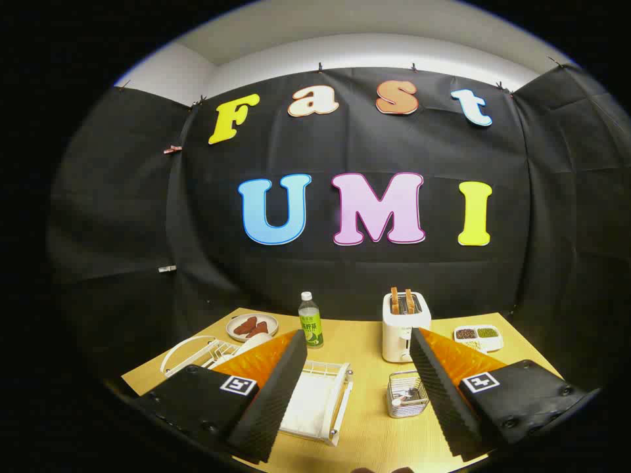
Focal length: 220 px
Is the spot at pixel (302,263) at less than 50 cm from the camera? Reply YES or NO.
NO

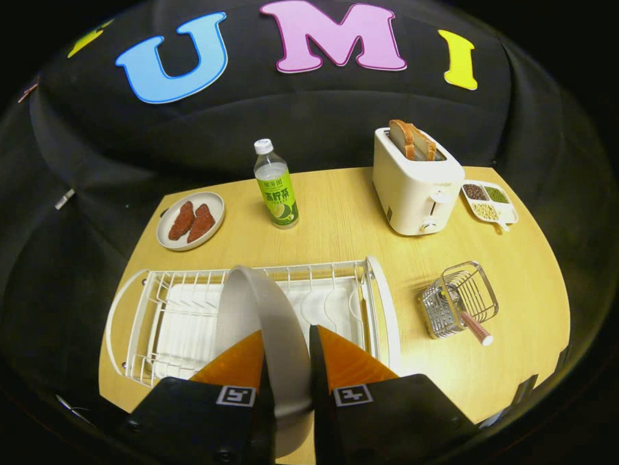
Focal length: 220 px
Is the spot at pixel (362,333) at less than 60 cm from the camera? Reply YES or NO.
YES

